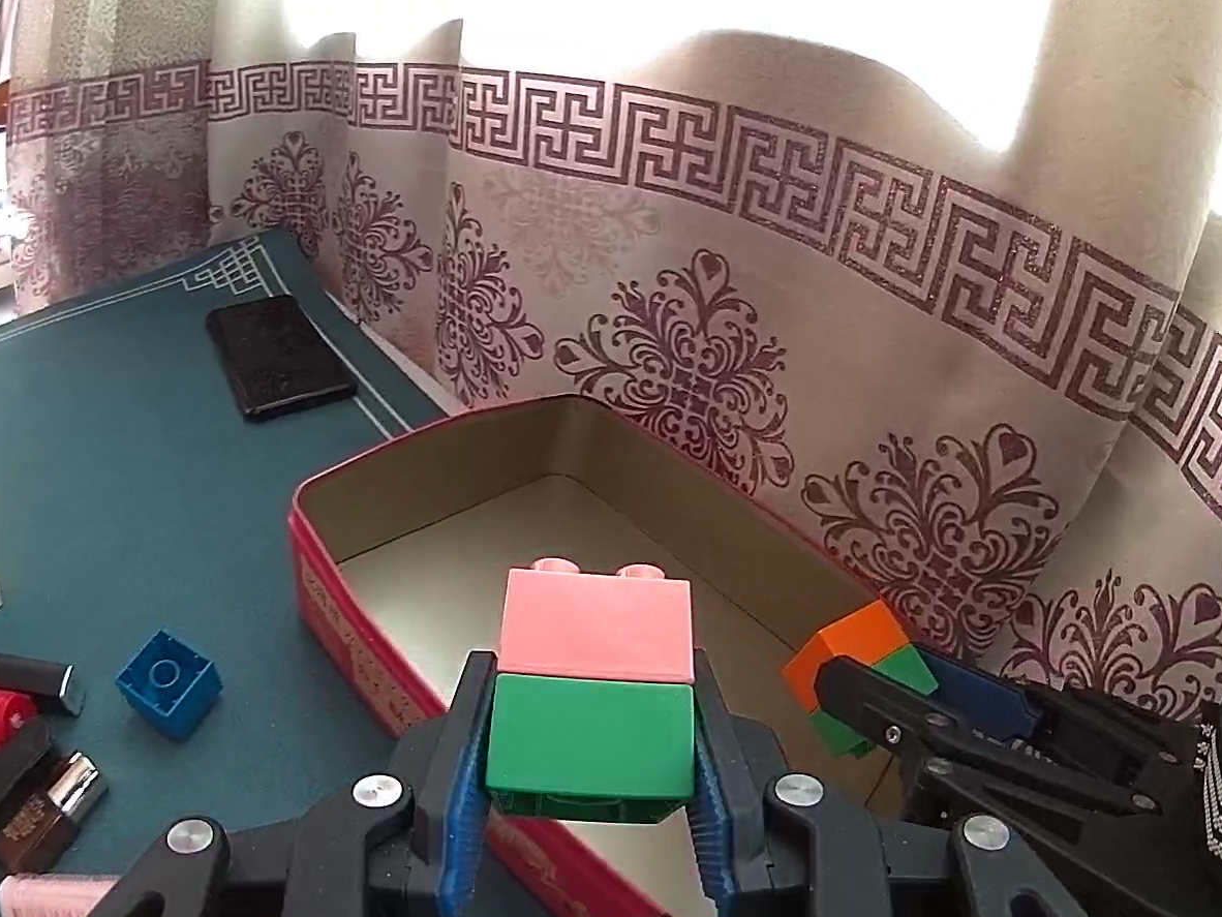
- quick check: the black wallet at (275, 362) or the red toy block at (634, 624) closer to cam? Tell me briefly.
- The red toy block.
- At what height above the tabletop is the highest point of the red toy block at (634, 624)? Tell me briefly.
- Its top is 151 mm up.
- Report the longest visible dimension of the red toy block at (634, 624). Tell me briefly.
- I'd put the red toy block at (634, 624) at 31 mm.
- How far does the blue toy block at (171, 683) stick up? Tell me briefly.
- It stands 23 mm high.
